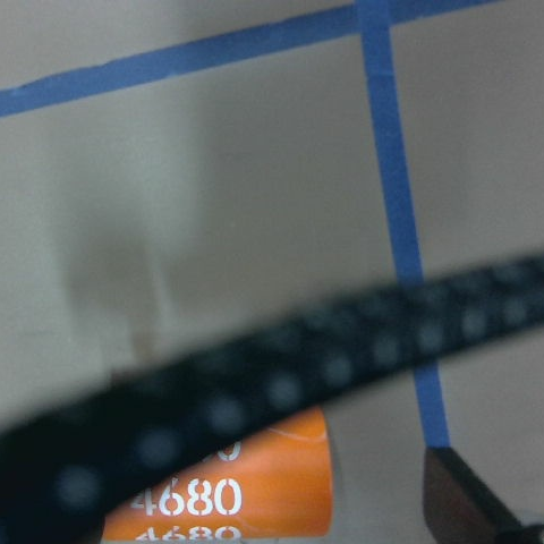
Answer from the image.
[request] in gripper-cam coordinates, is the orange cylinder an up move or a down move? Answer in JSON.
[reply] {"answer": "down"}
